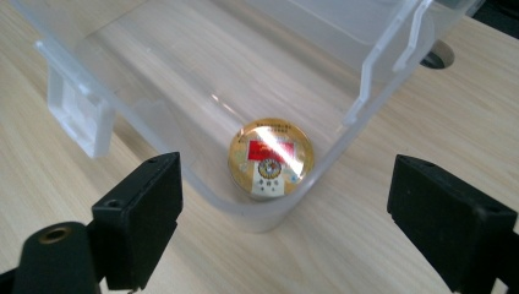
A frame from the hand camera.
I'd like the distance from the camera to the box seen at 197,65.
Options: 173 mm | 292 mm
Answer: 292 mm
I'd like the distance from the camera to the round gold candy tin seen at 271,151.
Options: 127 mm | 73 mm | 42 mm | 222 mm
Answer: 222 mm
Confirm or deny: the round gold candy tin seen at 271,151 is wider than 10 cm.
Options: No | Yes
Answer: No
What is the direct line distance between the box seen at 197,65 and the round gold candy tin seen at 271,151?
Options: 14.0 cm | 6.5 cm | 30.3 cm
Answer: 14.0 cm
